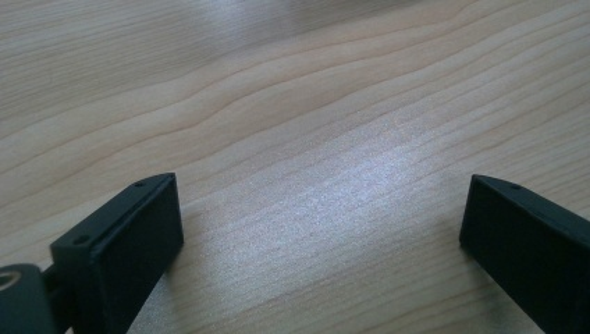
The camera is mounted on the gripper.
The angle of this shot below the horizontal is 64°.
